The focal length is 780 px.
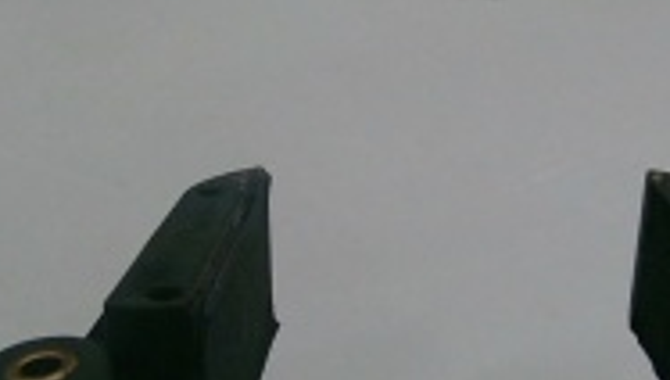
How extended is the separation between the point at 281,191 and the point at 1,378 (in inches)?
6.47

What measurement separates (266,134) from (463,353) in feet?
0.326

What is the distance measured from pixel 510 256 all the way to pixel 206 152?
0.322 ft

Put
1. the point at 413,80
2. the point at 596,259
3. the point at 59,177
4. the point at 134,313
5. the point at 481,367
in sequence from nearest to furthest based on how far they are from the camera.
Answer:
the point at 134,313 < the point at 481,367 < the point at 596,259 < the point at 59,177 < the point at 413,80

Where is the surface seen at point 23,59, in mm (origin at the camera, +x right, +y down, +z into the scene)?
(-110, -46, 282)

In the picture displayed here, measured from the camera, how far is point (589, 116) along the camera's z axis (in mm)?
254

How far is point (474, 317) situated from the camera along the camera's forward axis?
196mm

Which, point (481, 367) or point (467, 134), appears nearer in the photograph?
point (481, 367)

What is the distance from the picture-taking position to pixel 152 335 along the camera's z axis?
0.072 metres

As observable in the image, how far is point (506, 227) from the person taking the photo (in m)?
0.218

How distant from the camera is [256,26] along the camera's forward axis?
296mm

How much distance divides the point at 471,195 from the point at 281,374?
0.264 ft

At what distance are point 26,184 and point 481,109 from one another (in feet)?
0.471

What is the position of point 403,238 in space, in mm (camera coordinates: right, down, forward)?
(19, 13, 216)

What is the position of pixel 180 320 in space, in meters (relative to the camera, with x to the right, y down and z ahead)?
(-0.014, 0.012, 0.071)

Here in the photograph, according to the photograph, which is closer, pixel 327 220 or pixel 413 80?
pixel 327 220

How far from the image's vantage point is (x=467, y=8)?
0.305 meters

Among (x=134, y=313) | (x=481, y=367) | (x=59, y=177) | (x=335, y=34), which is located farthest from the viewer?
(x=335, y=34)

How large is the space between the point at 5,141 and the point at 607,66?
20.5cm

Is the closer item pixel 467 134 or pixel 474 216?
pixel 474 216

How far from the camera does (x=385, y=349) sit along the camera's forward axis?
0.620 feet

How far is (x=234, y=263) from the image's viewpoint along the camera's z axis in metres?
0.083

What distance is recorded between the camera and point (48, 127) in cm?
25.4
